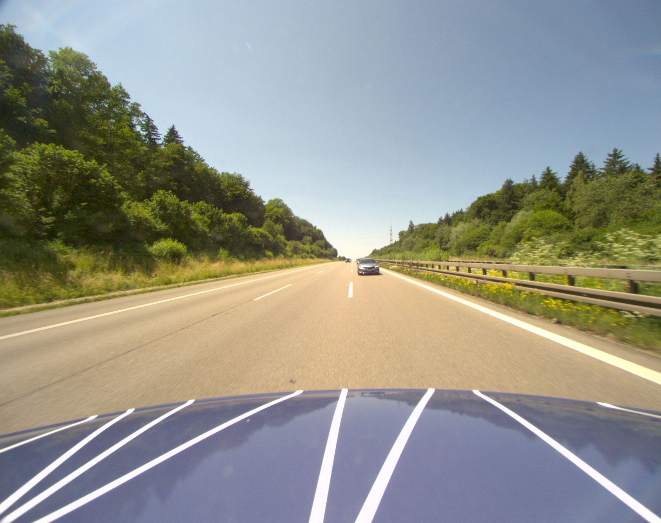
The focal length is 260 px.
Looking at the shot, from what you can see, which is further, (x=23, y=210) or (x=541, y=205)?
(x=541, y=205)

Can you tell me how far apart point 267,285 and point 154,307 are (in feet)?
23.9

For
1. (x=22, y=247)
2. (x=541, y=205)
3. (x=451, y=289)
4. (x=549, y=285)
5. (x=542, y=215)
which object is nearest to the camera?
(x=549, y=285)

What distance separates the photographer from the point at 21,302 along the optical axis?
11.1m

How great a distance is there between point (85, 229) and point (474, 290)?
26.1 metres

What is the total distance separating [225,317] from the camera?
25.7ft

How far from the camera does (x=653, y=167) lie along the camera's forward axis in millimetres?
58134

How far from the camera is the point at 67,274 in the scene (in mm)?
14879

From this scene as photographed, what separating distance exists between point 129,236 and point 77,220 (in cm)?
466

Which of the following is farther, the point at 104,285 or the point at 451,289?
the point at 104,285

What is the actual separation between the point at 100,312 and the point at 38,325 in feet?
5.70

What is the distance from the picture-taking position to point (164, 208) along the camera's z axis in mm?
27055

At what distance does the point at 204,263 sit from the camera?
26.9 metres

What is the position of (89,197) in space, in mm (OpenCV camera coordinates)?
(-16315, -4318, 18401)

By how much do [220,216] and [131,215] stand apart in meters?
14.6

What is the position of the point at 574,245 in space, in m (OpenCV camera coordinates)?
(35.11, -2.26, 34.76)

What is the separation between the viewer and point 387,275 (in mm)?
22312

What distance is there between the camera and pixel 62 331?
703 centimetres

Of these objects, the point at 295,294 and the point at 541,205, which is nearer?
the point at 295,294

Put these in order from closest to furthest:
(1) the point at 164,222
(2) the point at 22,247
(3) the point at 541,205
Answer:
(2) the point at 22,247, (1) the point at 164,222, (3) the point at 541,205

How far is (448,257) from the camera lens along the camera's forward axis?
19.2 m

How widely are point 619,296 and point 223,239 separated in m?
40.0

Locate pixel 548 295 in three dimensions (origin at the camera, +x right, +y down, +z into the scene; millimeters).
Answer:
(5330, 827, 5947)
